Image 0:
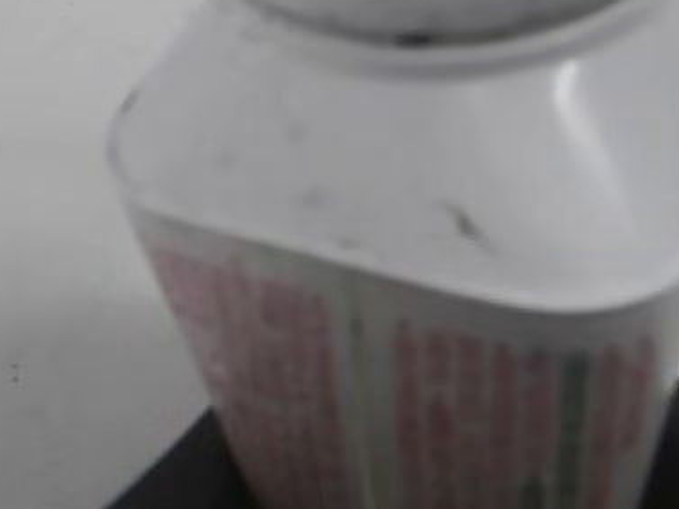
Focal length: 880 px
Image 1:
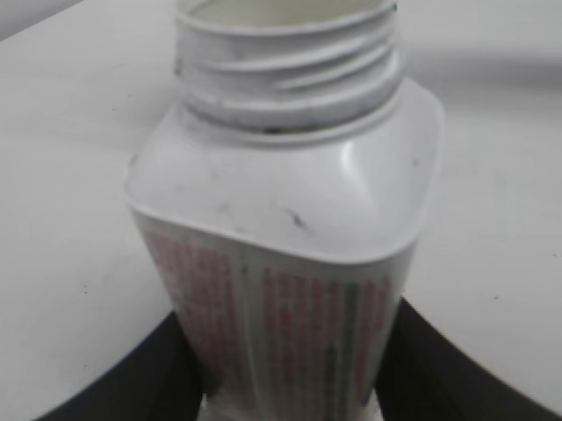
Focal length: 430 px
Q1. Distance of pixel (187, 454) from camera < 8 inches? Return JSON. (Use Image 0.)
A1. {"estimate": true}

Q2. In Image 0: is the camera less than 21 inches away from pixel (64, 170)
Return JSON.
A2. {"estimate": true}

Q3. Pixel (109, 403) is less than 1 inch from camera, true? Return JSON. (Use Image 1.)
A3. {"estimate": false}

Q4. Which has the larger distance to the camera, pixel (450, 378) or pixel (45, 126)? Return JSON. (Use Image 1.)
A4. {"estimate": "pixel (45, 126)"}

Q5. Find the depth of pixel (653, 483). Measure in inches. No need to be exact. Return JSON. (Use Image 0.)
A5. {"estimate_in": 4}

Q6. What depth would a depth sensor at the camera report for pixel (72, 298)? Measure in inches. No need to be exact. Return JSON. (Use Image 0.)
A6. {"estimate_in": 8}

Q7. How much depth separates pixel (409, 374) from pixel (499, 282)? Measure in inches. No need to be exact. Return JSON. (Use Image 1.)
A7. {"estimate_in": 3}

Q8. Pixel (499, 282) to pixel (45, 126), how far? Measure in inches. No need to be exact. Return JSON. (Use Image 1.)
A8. {"estimate_in": 10}

